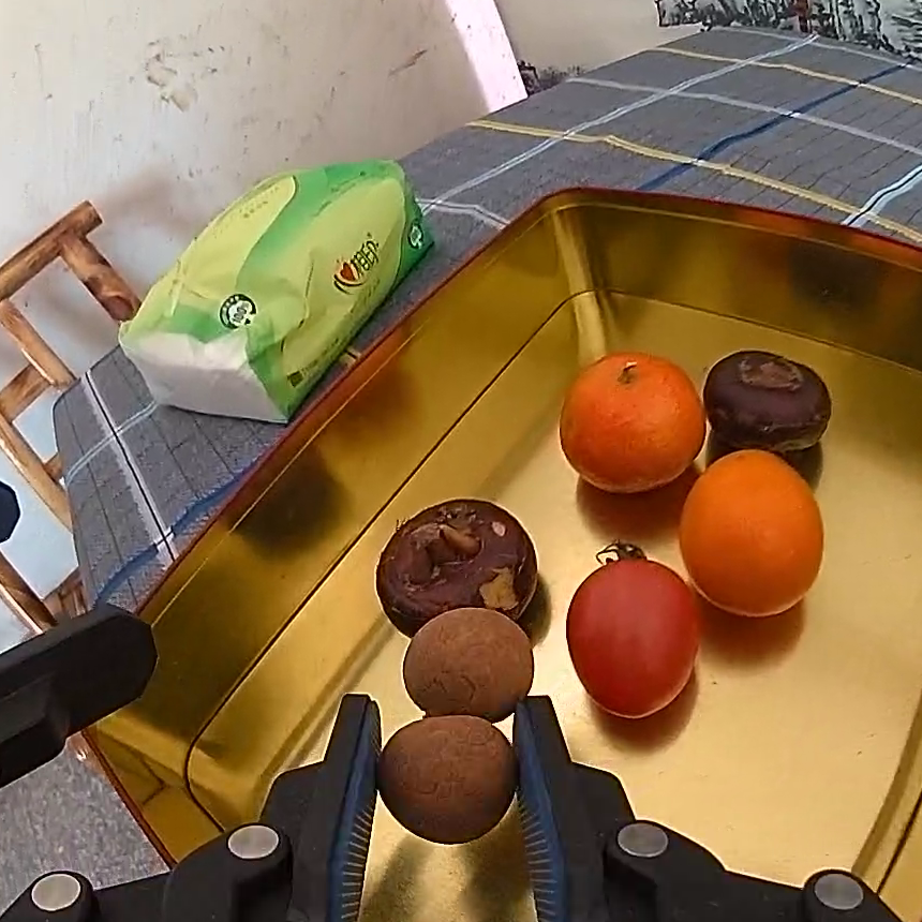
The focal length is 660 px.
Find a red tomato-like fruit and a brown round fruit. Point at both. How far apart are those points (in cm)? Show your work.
Red tomato-like fruit: at (636, 610), depth ~ 13.4 cm
Brown round fruit: at (469, 658), depth ~ 12.4 cm
Difference in the image plane ~ 3.7 cm
Depth difference = 13.4 - 12.4 = 1.0 cm
Total distance = sqrt(difference in the image plane**2 + depth difference**2) = sqrt(3.7**2 + 1.0**2) = 3.8 cm
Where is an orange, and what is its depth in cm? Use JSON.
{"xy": [748, 518], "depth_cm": 13.6}
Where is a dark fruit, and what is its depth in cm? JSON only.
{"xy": [760, 397], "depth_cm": 16.3}
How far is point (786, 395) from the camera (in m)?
0.16
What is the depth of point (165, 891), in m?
0.07
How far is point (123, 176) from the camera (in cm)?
71.5
